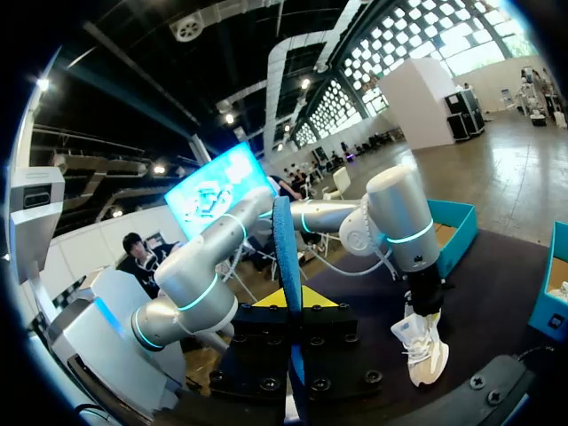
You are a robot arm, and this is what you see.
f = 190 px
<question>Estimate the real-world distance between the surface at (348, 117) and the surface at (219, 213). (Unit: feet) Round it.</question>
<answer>About 23 feet</answer>
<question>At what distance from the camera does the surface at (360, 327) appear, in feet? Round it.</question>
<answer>About 2 feet</answer>
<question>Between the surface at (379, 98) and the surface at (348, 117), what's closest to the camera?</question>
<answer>The surface at (379, 98)</answer>
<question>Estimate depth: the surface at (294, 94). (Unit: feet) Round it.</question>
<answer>About 20 feet</answer>
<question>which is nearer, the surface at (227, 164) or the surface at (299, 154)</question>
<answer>The surface at (227, 164)</answer>
